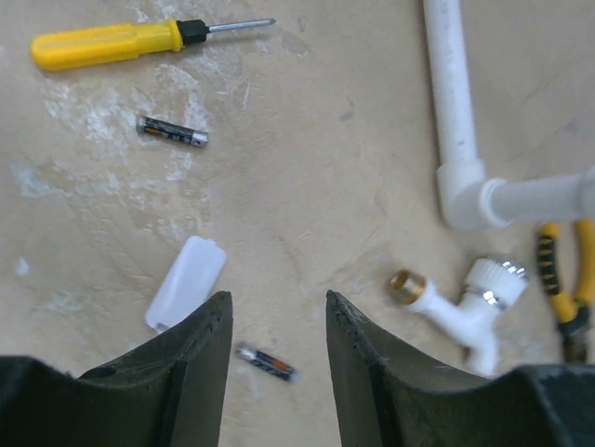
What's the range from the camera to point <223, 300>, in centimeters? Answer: 13.0 cm
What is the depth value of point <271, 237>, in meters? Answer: 0.269 m
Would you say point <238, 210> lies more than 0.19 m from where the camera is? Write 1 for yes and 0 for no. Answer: 1
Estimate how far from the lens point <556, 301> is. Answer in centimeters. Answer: 34.7 cm
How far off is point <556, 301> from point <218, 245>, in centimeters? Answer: 28.9 cm
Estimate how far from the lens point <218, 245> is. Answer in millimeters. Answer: 256 mm
